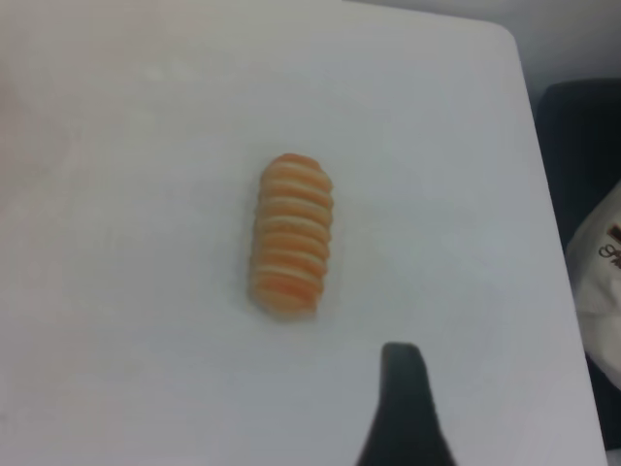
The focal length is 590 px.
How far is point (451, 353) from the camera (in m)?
0.471
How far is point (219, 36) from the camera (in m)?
0.610
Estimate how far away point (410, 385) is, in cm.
10.4
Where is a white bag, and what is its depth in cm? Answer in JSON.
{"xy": [594, 249], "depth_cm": 65.0}
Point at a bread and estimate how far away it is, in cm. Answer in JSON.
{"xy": [294, 211], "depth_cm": 46.7}
